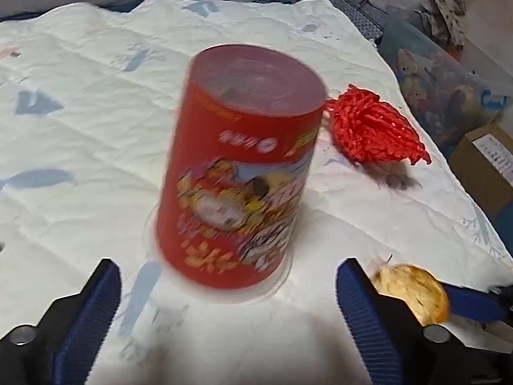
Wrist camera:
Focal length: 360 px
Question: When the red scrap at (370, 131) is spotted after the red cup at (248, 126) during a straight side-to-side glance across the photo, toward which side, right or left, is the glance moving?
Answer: right

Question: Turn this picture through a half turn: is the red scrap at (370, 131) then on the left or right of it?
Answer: left

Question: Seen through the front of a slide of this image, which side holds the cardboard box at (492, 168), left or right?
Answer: right

